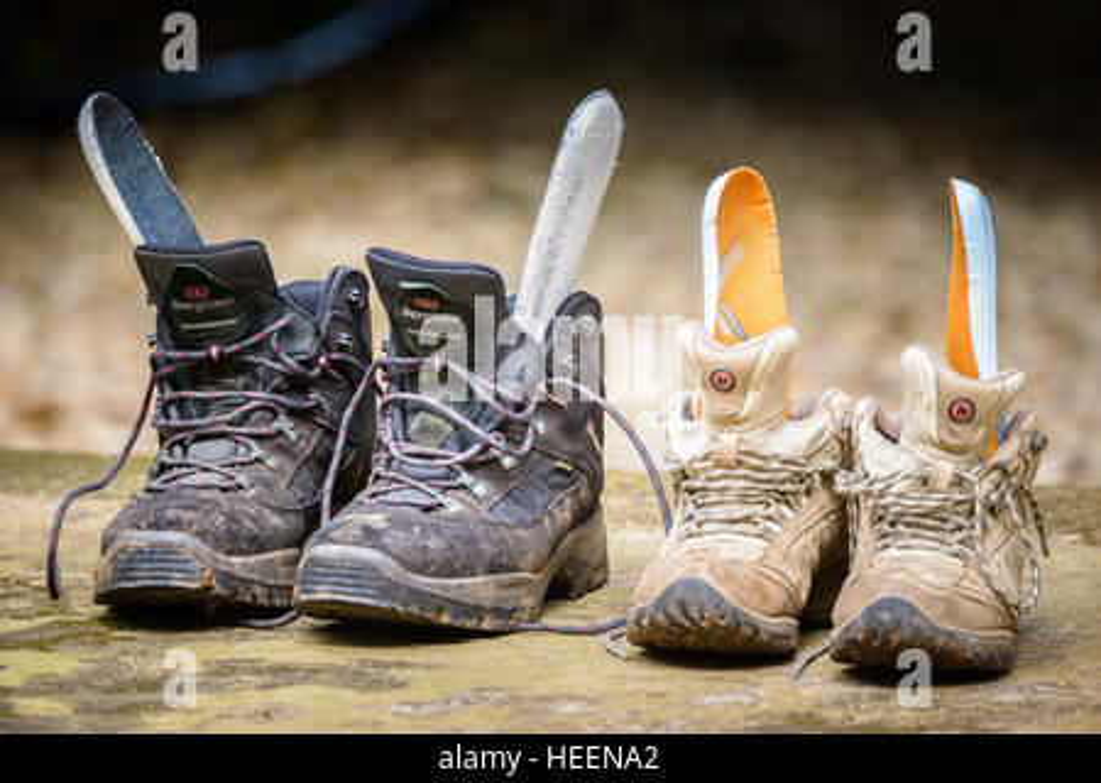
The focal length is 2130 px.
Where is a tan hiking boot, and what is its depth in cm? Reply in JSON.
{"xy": [745, 505], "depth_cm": 110.3}
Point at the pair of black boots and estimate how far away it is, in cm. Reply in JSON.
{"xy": [358, 449], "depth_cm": 127.4}
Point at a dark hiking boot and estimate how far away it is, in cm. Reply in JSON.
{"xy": [468, 466], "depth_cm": 116.5}
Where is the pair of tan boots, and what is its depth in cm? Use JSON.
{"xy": [845, 515], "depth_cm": 113.5}
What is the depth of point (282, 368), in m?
1.217
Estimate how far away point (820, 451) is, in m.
1.117
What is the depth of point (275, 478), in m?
1.204
